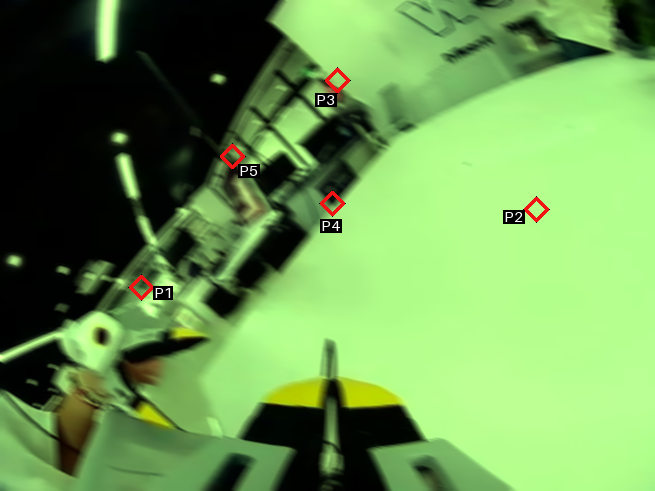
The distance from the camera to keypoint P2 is 9 in.
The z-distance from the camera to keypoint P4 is 90 in.
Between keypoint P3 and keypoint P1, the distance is 209 in.
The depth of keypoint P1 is 175 in.
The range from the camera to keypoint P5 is 29 in.
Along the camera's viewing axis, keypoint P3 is 86 in out.
